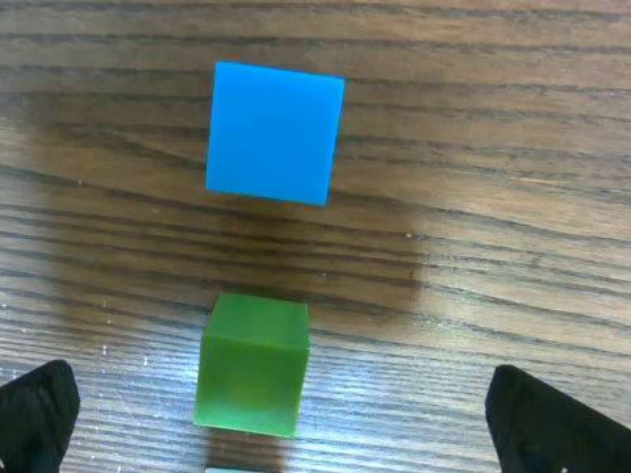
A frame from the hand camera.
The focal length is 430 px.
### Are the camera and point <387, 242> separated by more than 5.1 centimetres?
yes

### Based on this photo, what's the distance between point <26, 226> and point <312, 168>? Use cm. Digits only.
8.5

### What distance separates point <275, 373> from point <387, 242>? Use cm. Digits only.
4.8

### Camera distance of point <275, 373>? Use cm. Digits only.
10.1

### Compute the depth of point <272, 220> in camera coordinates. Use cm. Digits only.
11.9

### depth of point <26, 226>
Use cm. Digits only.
11.5

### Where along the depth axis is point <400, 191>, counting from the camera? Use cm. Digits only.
11.9

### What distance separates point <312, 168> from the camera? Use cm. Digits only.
8.8

